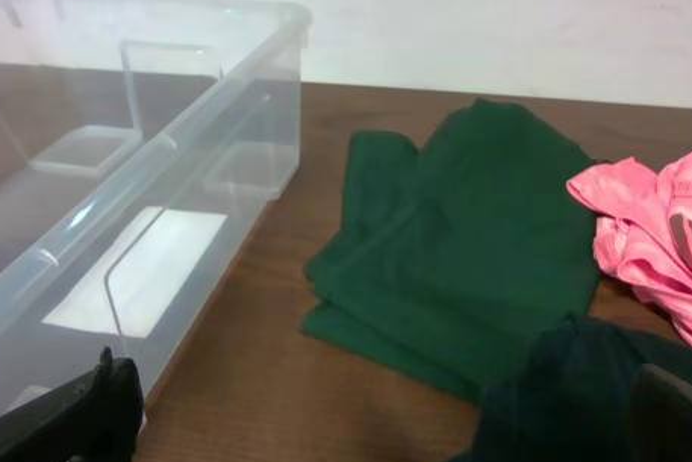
> Where do I need to move, side to side and up and down, to be pointing at the dark garment @ x=585, y=406? Use mm. Roughly is fine.
right 90 mm and down 95 mm
> please estimate depth for the dark garment @ x=585, y=406
Use mm. Roughly is fine.
roughly 219 mm
